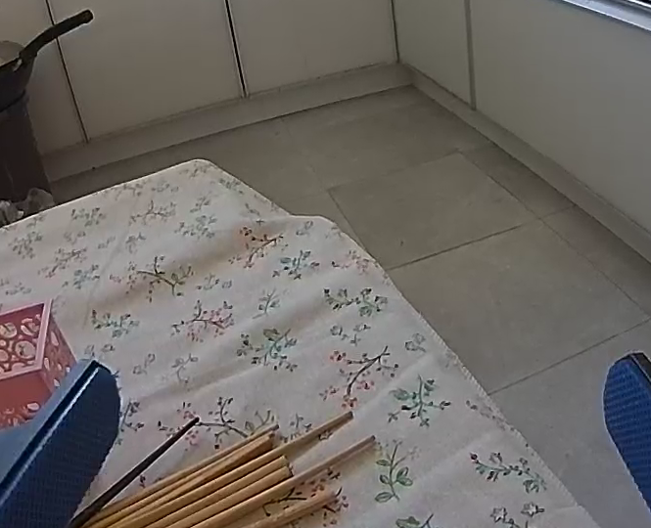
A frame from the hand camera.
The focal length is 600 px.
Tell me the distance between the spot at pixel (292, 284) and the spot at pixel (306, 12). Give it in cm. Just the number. 102.5
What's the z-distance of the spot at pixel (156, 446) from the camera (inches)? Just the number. 16.0
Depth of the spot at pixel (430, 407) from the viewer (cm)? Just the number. 39.7
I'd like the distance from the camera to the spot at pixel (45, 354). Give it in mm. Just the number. 355
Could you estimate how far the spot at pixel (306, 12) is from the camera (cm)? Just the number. 135.0
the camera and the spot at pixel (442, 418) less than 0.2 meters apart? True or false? False
